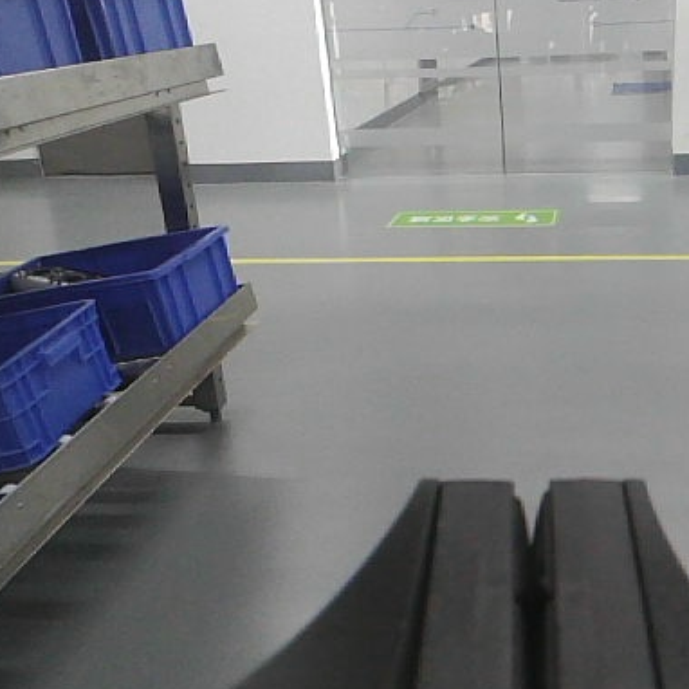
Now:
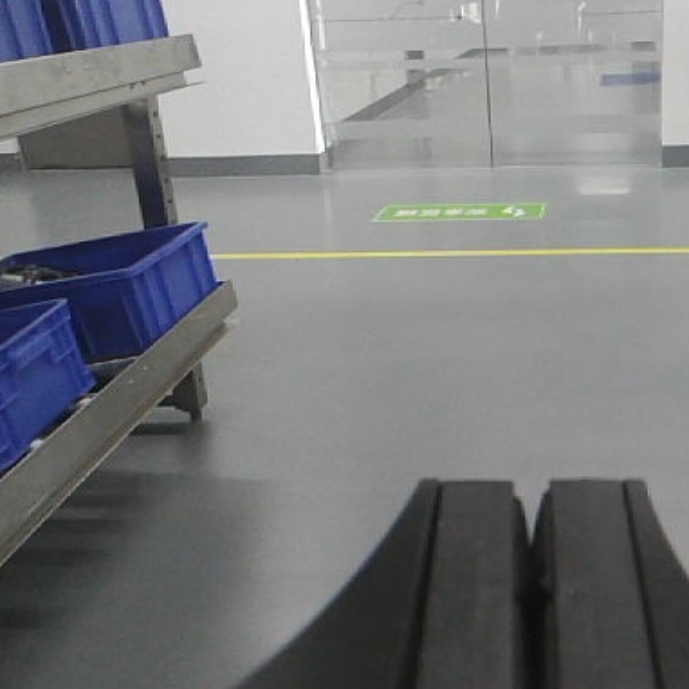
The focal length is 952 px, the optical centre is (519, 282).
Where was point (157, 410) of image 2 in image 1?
[179, 409]
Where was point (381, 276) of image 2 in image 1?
[395, 282]
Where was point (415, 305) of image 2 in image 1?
[428, 310]
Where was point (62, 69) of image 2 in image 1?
[91, 77]
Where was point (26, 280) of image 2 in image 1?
[52, 282]
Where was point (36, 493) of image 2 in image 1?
[65, 486]
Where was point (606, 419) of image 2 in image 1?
[617, 422]
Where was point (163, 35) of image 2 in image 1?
[187, 44]
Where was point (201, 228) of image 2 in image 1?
[222, 232]
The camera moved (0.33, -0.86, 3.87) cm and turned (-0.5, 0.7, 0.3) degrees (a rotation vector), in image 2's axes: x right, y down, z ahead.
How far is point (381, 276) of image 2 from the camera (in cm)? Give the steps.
Match in image 1: (395, 282)
Lens distortion: small
Corrected for the turn = (395, 282) rotated by (0.5, -0.7, -0.3) degrees = (383, 274)
Shift in x = 383 − 381 = 2 px, too small to triangulate
Depth ≈ 321.9 cm
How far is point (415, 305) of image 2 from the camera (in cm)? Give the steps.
Match in image 1: (428, 310)
Lens distortion: small
Corrected for the turn = (428, 310) rotated by (0.5, -0.7, -0.3) degrees = (416, 302)
Shift in y = 302 − 305 = -3 px, too small to triangulate
Depth ≈ 292.6 cm
